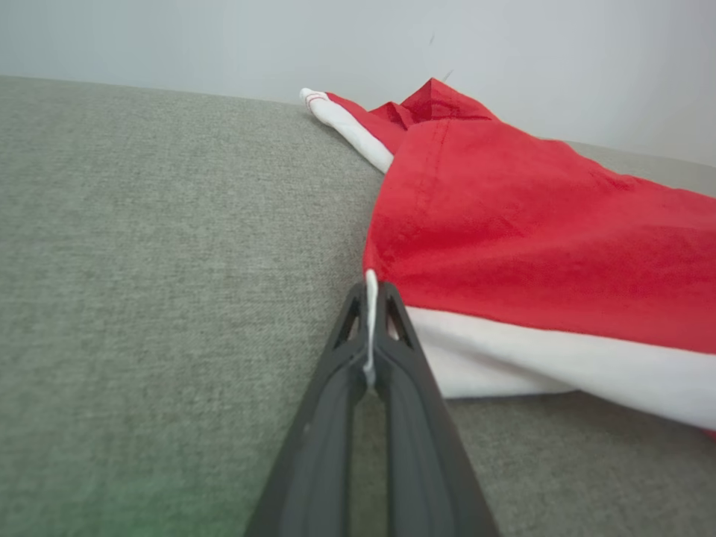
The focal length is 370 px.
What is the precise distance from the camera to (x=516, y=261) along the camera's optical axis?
132 millimetres

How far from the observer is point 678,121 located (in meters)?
0.527

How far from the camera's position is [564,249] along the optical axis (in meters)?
0.138

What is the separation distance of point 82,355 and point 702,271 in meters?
0.218

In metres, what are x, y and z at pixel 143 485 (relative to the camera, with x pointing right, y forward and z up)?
(-0.045, 0.072, -0.045)

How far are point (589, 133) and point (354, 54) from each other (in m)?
0.361

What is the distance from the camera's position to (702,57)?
18.44 inches

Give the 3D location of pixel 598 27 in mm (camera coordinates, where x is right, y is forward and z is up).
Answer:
(290, 426, 292)

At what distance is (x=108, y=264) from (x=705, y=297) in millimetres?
216

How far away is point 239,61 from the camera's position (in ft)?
1.237

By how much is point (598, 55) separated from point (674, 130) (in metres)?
0.211

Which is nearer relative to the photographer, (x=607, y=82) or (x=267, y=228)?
(x=267, y=228)

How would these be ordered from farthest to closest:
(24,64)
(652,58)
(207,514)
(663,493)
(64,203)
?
(652,58) > (24,64) > (64,203) > (663,493) > (207,514)

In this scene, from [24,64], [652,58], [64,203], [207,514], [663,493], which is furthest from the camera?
[652,58]

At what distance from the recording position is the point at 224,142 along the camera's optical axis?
0.178m

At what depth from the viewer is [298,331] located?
106mm

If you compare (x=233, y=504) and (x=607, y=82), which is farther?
(x=607, y=82)

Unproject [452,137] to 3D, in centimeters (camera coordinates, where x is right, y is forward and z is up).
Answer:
(5.1, 19.5, 7.0)

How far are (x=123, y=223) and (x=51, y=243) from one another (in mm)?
21

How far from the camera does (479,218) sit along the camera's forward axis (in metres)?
0.149

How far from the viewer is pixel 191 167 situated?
6.08 inches

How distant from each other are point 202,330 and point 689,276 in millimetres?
183

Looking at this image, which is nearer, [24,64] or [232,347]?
[232,347]
